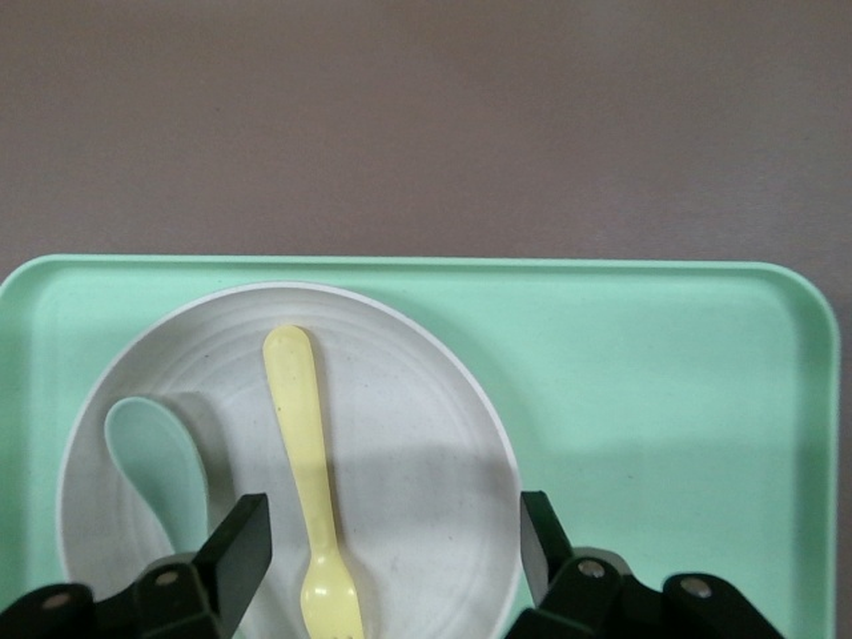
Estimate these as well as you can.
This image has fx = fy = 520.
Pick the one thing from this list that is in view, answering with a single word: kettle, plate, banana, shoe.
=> Plate
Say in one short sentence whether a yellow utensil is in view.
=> Yes, a yellow utensil is in view.
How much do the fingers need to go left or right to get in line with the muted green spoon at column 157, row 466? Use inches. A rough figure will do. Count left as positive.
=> 4
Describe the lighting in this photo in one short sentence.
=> The lighting is dim and soft, with faint shadows.
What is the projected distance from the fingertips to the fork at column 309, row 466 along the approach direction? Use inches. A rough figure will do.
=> 3
